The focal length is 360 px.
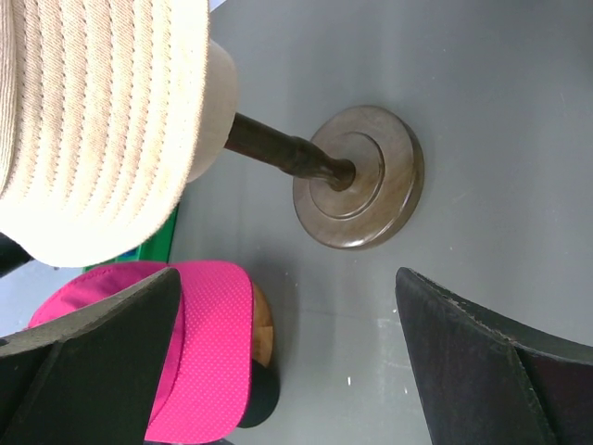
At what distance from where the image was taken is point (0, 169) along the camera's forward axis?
0.125 meters

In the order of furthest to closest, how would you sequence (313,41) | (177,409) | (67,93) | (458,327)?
(313,41), (177,409), (67,93), (458,327)

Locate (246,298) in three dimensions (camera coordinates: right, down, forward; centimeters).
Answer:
(-4.7, 6.9, 34.1)

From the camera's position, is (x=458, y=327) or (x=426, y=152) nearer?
(x=458, y=327)

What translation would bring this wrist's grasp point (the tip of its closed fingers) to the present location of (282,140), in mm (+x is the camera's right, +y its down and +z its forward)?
(-8, -89, 146)

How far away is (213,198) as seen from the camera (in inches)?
22.77

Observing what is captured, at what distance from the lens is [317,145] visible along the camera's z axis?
1.358 ft

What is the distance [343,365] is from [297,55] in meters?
0.396

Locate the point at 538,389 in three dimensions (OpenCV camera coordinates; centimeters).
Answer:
(4.3, 2.9, 6.3)

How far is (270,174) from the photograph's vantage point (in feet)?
1.621

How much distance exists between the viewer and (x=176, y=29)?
0.121m

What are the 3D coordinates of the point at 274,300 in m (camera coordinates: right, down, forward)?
(-0.027, 0.094, 0.457)

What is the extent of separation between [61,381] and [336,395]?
0.351 metres

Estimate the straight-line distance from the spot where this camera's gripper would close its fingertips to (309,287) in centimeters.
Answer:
27.8

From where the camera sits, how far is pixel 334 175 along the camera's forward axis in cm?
35.4

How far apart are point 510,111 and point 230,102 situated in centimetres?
24.5

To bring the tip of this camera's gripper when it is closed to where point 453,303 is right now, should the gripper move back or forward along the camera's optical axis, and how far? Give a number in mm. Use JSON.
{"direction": "back", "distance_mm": 46}

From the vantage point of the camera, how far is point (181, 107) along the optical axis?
13.2 cm

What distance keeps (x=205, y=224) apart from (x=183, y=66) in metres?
0.474

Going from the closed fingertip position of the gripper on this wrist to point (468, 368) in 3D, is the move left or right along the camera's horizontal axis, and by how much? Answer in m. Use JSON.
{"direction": "right", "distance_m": 0.046}

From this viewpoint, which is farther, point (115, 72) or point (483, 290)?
point (483, 290)

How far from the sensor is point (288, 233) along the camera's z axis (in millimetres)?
456

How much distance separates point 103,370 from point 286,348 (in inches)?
14.35

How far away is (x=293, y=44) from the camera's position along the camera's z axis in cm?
49.8

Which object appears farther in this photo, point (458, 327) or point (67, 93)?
point (67, 93)

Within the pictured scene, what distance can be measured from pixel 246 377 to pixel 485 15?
0.389 metres

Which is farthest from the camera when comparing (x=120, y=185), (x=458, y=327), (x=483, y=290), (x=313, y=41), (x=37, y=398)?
(x=313, y=41)
